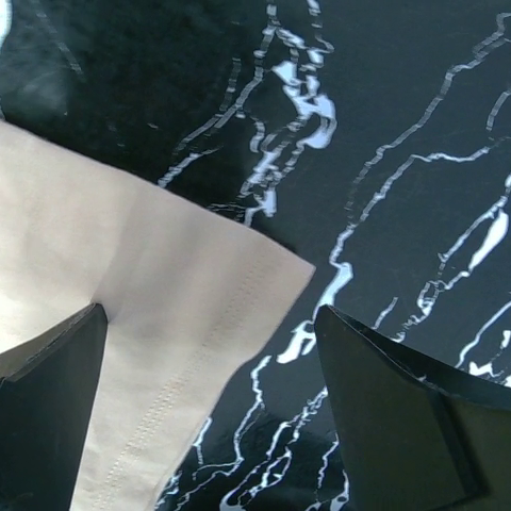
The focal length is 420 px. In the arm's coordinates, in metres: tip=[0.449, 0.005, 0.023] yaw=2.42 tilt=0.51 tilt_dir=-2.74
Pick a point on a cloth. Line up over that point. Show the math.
Cloth: at (3, 231)
Spot straight below the gripper: (202, 298)
Gap right in the picture ≈ -0.064 m
Gap up in the picture ≈ 0.033 m
Picture right, in the arm's axes = (cos(yaw), sin(yaw)) = (cos(2.42), sin(2.42)) = (-0.751, 0.661)
Picture up, in the arm's axes = (-sin(yaw), cos(yaw)) = (-0.661, -0.751)
Move = gap right · picture right + gap up · picture up = -0.064 · (-0.751, 0.661) + 0.033 · (-0.661, -0.751) = (0.026, -0.067) m
New position = tip + move = (0.449, 0.005) + (0.026, -0.067) = (0.475, -0.062) m
Length of the move = √(0.026² + (-0.067)²) = 0.072 m
Lined up already (within 0.02 m)? 0.072 ≥ 0.02, so no
